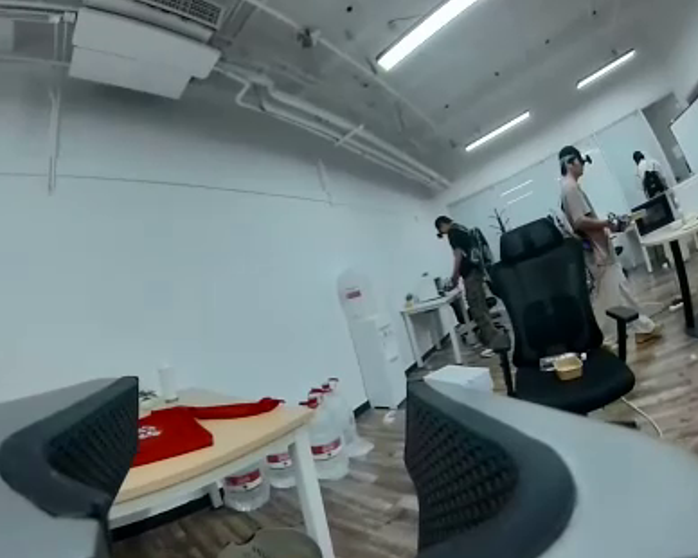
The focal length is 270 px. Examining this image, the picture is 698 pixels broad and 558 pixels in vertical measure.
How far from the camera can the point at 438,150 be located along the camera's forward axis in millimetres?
5465

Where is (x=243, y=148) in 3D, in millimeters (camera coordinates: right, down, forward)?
(-923, -1221, 2216)

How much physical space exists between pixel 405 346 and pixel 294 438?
2.802m

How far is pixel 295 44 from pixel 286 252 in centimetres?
224.6

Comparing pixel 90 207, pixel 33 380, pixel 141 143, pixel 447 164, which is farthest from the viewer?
pixel 447 164

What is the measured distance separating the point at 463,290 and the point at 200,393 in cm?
330.6

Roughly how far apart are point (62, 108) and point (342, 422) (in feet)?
9.389

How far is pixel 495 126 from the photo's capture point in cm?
434.2

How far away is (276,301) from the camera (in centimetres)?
205.1

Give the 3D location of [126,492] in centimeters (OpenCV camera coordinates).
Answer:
(-39.2, 44.7, 34.8)

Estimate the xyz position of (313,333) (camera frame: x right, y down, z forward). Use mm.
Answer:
(-280, 462, 2283)

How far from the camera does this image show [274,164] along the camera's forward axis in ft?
8.173

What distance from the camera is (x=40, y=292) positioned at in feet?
2.590

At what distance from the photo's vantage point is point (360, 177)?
3.879m

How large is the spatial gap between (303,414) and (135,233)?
141.8 cm

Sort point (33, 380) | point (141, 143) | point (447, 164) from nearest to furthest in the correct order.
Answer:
point (33, 380) → point (141, 143) → point (447, 164)

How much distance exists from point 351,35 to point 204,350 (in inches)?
132.51

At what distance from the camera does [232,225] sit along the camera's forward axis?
6.227ft

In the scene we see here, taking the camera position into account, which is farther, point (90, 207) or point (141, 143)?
point (141, 143)

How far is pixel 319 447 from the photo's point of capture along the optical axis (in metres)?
1.518

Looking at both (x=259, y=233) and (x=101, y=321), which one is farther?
(x=259, y=233)

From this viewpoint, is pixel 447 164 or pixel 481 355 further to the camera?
pixel 447 164

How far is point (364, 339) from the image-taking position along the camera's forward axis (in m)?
2.598
